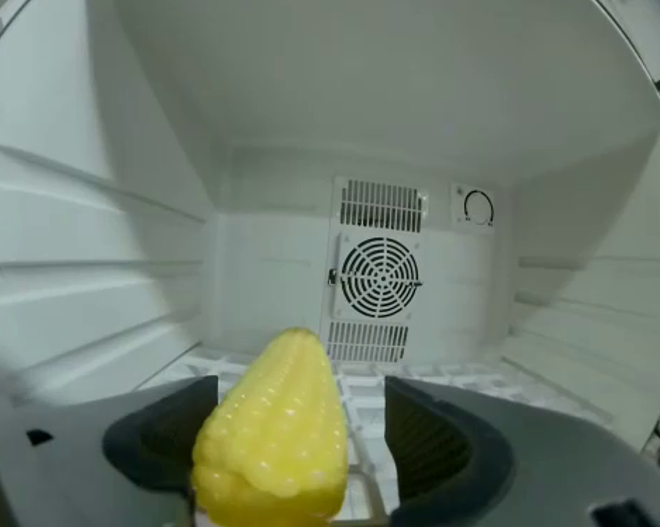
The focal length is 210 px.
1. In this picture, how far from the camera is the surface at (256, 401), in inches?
It's about 2.8 in away.
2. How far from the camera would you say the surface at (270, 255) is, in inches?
7.8 in, roughly.
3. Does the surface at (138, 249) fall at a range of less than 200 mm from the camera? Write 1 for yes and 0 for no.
1
